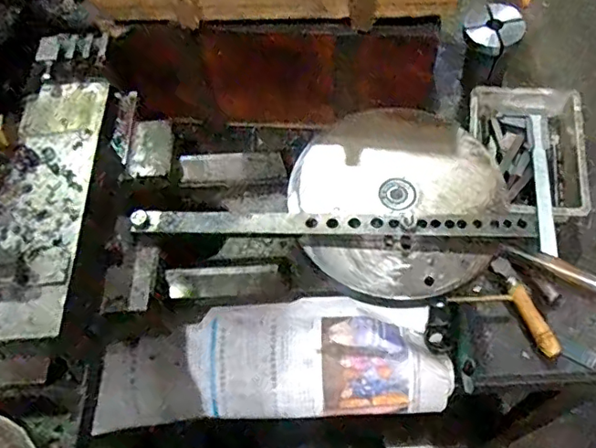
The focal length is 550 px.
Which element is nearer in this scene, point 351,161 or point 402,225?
point 402,225

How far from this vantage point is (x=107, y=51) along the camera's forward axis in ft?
1.802

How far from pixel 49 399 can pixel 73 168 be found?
17.6 cm

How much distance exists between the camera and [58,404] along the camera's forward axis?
0.415 meters

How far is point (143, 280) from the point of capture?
46.3 centimetres

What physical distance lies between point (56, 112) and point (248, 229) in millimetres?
231

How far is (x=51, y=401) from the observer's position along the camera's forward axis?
0.416m

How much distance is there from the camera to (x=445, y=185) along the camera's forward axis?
477 mm

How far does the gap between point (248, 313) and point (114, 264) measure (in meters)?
0.138

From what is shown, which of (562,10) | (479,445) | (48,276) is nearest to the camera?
(48,276)

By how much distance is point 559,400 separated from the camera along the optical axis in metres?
1.129

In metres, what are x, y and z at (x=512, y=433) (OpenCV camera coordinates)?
(0.461, 0.450, 1.148)

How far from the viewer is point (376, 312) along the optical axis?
54.6cm

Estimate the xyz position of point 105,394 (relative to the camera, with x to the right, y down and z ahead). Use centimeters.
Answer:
(-18.4, 16.3, 53.9)

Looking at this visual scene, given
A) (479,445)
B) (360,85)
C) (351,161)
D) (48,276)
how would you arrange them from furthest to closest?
(479,445), (360,85), (351,161), (48,276)

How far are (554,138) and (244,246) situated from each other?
1.292 feet

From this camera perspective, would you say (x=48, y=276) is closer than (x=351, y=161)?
Yes

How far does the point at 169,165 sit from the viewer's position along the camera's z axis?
529 mm

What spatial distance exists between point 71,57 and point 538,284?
51.8 cm

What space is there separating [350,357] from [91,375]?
0.226m

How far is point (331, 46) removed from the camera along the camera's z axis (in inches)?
22.06

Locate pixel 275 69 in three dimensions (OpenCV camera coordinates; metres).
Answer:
(-0.024, -0.163, 0.583)

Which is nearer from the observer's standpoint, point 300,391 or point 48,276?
point 48,276
